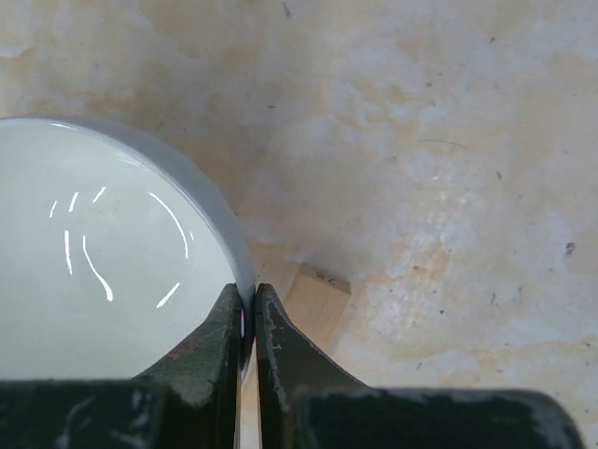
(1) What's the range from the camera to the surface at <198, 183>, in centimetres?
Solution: 12.8 cm
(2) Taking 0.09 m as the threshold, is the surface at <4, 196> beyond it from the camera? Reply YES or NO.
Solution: YES
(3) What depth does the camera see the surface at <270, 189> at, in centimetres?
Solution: 20.4 cm
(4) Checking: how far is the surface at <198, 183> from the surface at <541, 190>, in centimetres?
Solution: 14.7 cm
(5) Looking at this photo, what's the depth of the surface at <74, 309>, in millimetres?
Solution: 175 mm
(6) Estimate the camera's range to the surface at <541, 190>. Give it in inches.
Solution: 7.7 in
